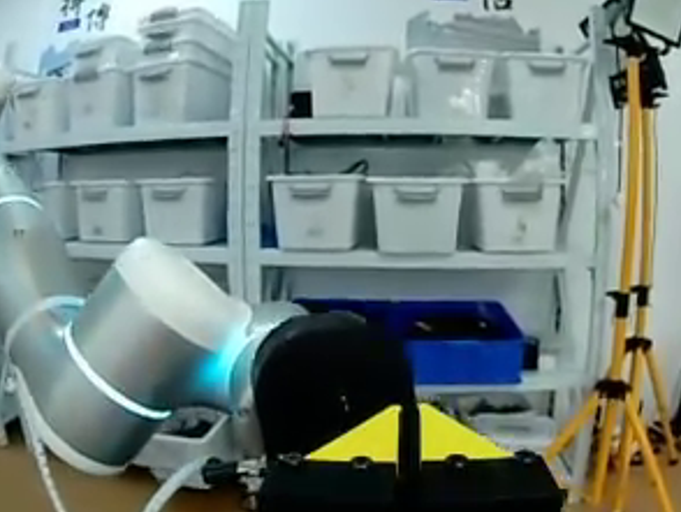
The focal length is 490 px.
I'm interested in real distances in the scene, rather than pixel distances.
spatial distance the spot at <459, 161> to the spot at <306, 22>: 0.9m
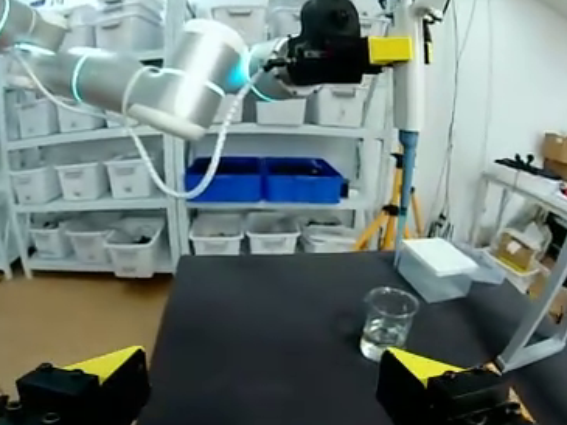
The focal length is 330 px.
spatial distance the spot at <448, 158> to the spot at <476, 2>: 1.5m
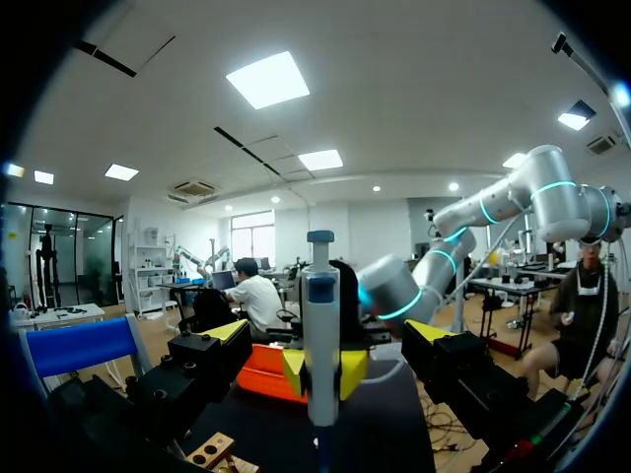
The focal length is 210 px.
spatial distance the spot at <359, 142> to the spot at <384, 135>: 0.4m
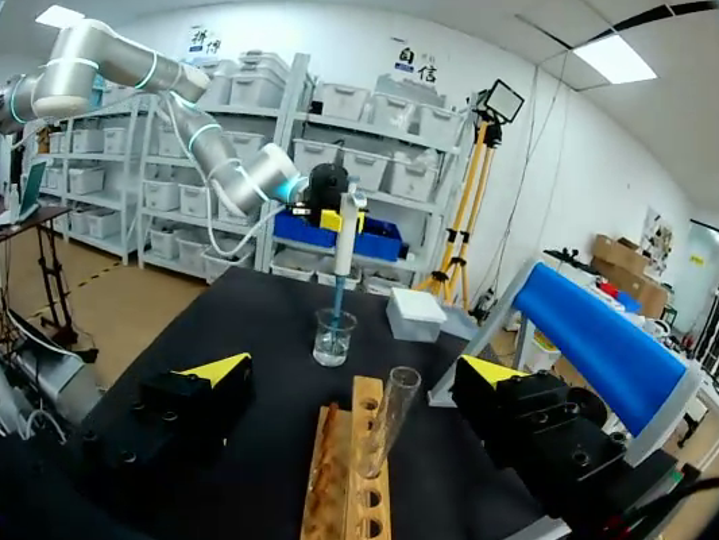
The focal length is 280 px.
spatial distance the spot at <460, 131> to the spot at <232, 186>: 1.7m
